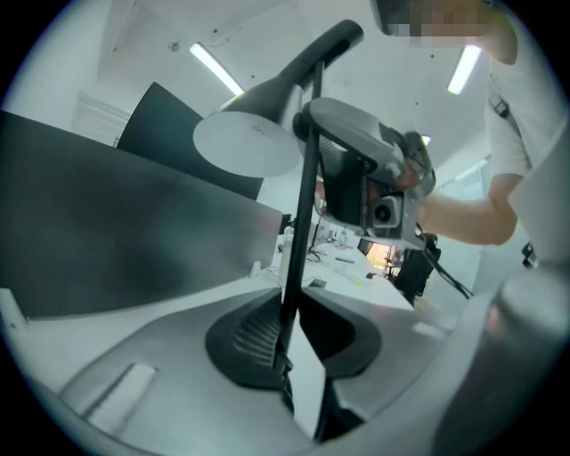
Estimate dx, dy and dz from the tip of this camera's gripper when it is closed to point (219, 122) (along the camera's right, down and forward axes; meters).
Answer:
(-0.085, -0.171, 0.014)

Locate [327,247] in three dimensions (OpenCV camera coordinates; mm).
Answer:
(536, 299, 1696)

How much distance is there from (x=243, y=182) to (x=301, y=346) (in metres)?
0.62

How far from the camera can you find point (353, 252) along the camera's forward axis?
5.497 feet

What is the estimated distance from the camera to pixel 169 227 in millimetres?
191

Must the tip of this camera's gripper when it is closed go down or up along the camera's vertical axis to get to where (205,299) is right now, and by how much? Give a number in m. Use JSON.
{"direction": "down", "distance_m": 0.122}

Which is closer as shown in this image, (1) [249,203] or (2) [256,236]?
(1) [249,203]

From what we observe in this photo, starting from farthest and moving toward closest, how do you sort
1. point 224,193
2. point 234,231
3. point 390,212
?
point 234,231 > point 224,193 > point 390,212

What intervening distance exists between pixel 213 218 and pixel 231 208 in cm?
5.4

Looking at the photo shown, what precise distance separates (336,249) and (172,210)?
67.17 inches

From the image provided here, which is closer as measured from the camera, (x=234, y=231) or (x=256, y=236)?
(x=234, y=231)

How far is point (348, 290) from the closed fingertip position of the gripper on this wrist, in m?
0.49

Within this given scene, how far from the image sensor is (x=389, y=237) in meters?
0.12

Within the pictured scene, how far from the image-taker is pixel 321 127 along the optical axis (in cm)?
8.7

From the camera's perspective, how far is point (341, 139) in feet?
0.30

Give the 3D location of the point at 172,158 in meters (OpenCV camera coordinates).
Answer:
(-0.303, -0.176, 0.272)

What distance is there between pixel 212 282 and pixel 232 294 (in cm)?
6.2

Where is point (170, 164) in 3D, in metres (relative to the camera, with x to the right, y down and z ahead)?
(-0.307, -0.160, 0.274)

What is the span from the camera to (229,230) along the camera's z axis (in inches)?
12.75

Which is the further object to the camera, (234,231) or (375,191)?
(234,231)

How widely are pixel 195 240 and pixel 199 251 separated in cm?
3.1

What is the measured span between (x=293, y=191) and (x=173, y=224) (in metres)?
4.57

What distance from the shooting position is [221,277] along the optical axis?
0.33 m

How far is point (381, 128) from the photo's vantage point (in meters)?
0.08

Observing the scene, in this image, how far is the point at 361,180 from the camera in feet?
0.46

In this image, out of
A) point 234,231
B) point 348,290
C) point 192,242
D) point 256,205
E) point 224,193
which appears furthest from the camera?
point 348,290

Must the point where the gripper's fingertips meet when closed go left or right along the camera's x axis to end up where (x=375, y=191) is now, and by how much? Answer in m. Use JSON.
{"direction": "right", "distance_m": 0.095}
